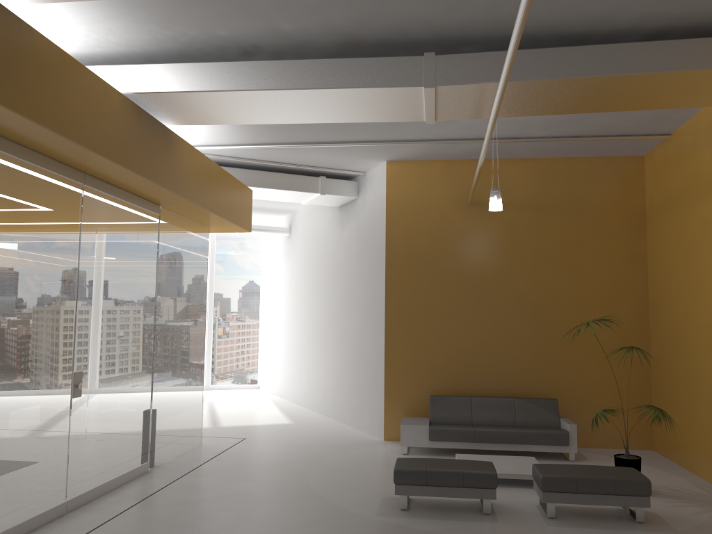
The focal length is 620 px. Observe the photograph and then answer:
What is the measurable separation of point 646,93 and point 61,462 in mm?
6550

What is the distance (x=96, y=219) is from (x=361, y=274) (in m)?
5.33

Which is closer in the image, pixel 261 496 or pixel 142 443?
pixel 261 496

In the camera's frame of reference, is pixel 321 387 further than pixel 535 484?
Yes

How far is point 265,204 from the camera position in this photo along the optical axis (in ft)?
45.7

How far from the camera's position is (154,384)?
765 cm

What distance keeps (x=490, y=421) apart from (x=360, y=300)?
310 cm

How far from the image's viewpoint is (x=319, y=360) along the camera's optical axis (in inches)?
499

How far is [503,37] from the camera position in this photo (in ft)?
18.8

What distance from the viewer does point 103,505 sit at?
6097 mm

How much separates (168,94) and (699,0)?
4.79m

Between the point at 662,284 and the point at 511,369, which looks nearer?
the point at 662,284

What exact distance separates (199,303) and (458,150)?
455 cm

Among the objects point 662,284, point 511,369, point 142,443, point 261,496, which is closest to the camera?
point 261,496

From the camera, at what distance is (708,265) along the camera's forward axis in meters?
7.36

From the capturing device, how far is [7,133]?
4860 mm

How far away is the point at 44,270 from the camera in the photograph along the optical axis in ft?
18.1

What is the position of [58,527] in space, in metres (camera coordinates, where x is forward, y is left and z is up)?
(5.44, 2.63, -2.30)

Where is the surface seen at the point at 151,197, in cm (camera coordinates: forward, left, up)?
(728, 242, 83)

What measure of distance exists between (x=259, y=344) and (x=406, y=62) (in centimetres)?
1261

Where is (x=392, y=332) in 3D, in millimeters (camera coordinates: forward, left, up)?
(9866, -584, -1040)

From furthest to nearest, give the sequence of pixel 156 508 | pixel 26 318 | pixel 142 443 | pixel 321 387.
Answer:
pixel 321 387, pixel 142 443, pixel 156 508, pixel 26 318

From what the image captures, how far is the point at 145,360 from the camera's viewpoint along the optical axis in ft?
24.5
